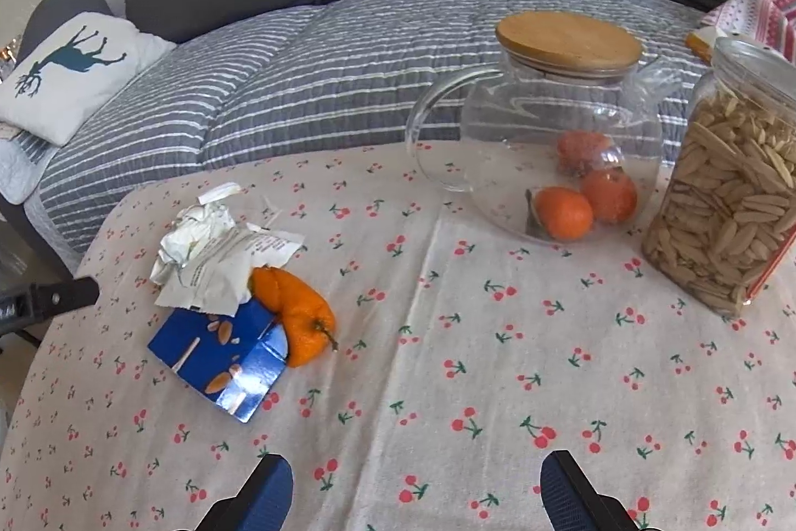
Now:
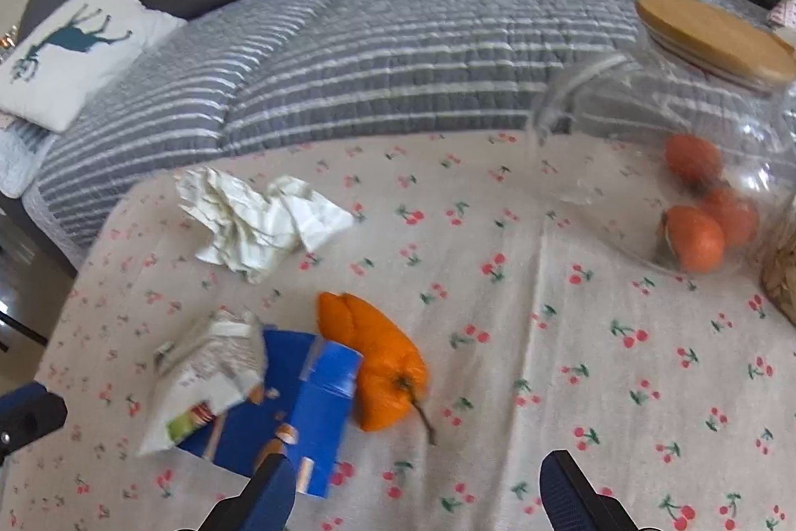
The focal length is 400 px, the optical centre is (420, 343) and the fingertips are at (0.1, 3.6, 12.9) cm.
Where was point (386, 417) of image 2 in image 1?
[304, 352]
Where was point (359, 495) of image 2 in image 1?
[281, 416]
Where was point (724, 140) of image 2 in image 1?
[574, 126]
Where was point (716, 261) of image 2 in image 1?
[584, 229]
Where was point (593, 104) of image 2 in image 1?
[473, 113]
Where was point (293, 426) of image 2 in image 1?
[241, 366]
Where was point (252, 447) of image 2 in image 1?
[207, 375]
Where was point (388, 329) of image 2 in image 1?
[305, 287]
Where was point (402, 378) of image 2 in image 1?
[315, 321]
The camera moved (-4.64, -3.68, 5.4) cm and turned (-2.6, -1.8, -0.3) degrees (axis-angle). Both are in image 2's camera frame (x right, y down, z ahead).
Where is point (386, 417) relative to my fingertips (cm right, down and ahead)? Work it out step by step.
Same point in image 1: (304, 352)
Lens distortion: small
Without the rotation = (304, 352) rotated by (2.6, 1.8, 0.3) degrees = (318, 333)
Shift in y = 333 - 417 = -84 px
Pixels from centre = 333 - 343 = -10 px
Depth = (focal length × move down - pixels from centre × move ahead) / shift = (400 × (-3.68) - (-10) × 5.4) / (-84) = (-1472 - (-54)) / (-84) = -1418 / (-84) = 16.9 cm
Right of the camera = (x - centre x) × depth / focal length = (386 - 420) × 16.9 / 400 = -1.4 cm
Down from the camera = (y - centre y) × depth / focal length = (417 - 343) × 16.9 / 400 = 3.1 cm
From the fingertips = (right, down, depth) - fingertips = (-1.4, 3.1, 16.9) - (0.1, 3.6, 12.9) = (-1.5, -0.5, 4.0) cm
Would the fingertips close on that exact spot? no
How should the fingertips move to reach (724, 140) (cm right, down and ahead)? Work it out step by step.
Same point in image 1: (574, 126)
Lens distortion: too large to triangulate
Depth by eye ≈ 11.9 cm
Right of the camera ≈ 13.2 cm
Down from the camera ≈ -8.8 cm
From the fingertips = (right, down, depth) - fingertips = (13.2, -8.8, 11.9) - (0.1, 3.6, 12.9) = (13.1, -12.4, -1.0) cm
Would the fingertips close on that exact spot? no
